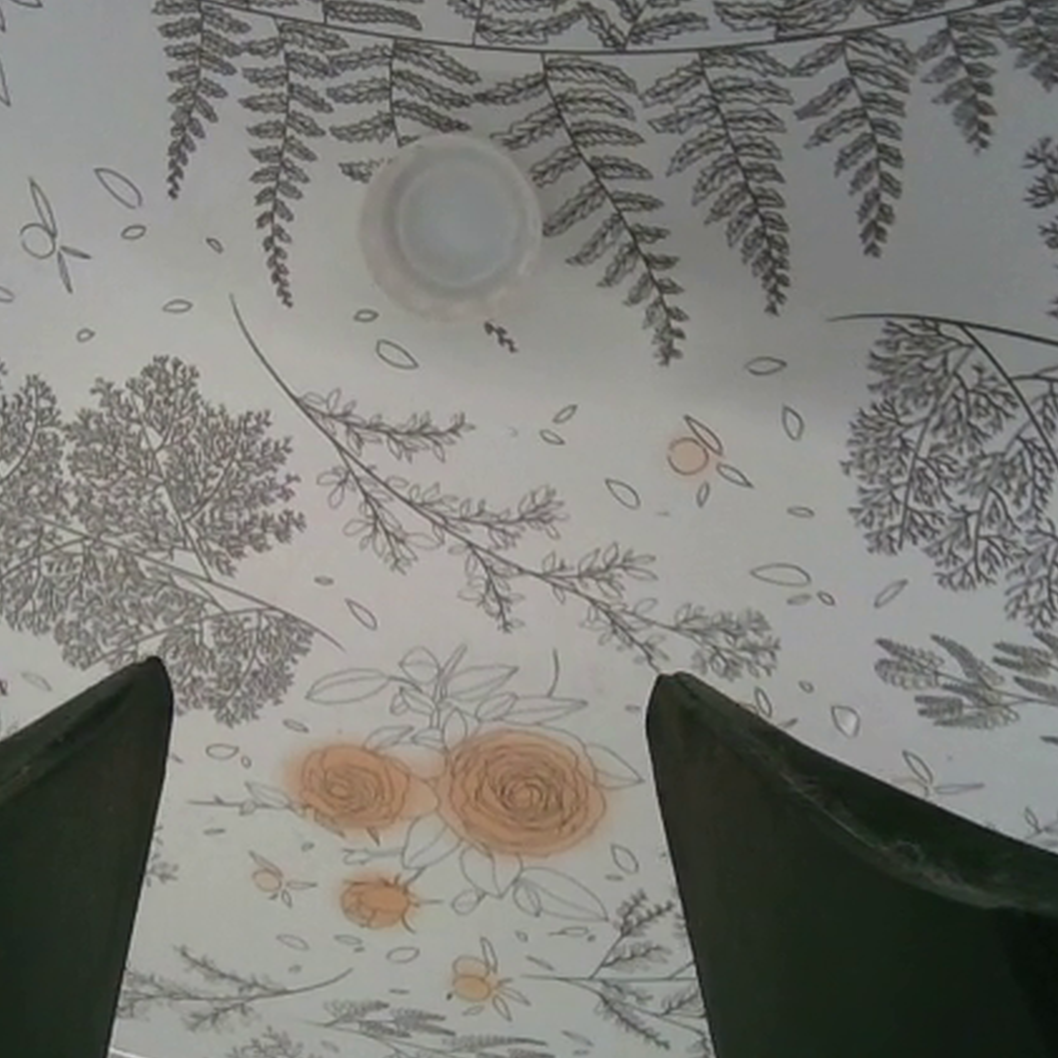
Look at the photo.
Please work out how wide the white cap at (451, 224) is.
About 3.2 cm
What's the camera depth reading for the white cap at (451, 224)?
About 17.0 cm
